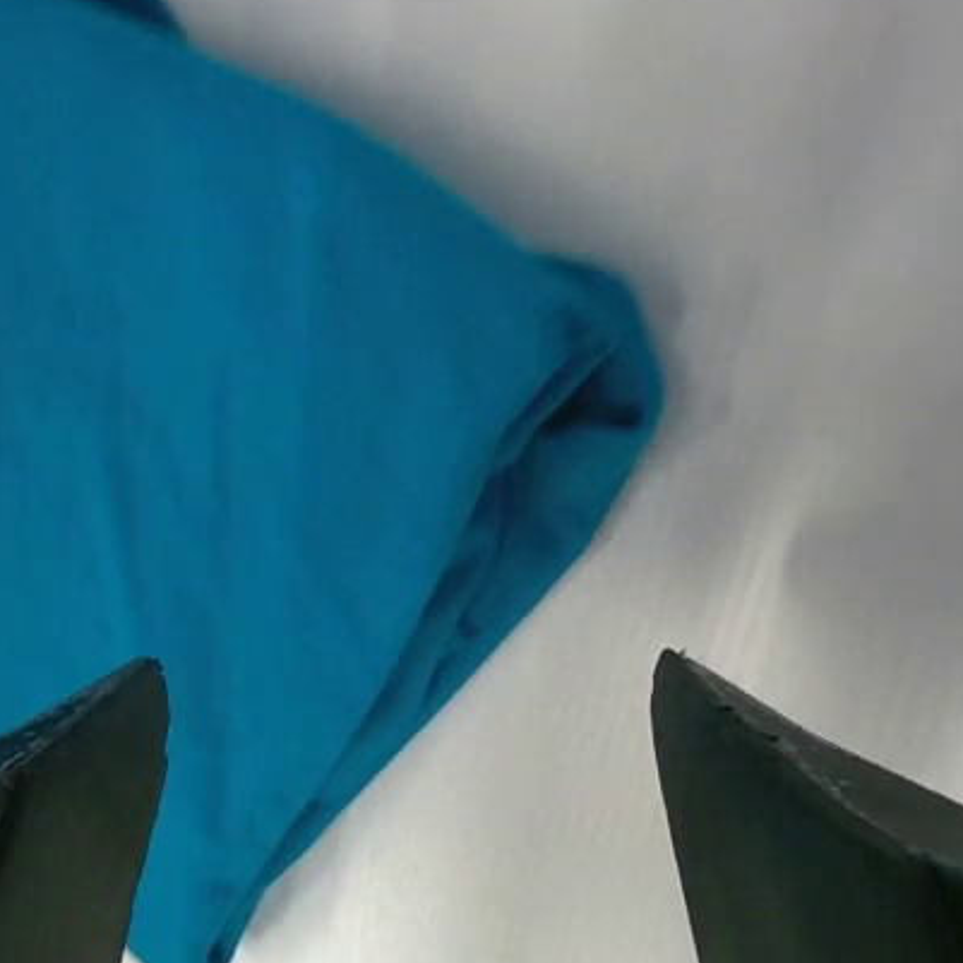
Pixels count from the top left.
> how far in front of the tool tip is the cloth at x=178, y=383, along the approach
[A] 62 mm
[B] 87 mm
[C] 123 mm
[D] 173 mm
B
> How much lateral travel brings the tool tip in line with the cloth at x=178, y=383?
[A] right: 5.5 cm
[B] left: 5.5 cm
B
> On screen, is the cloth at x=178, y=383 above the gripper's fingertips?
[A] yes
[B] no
A
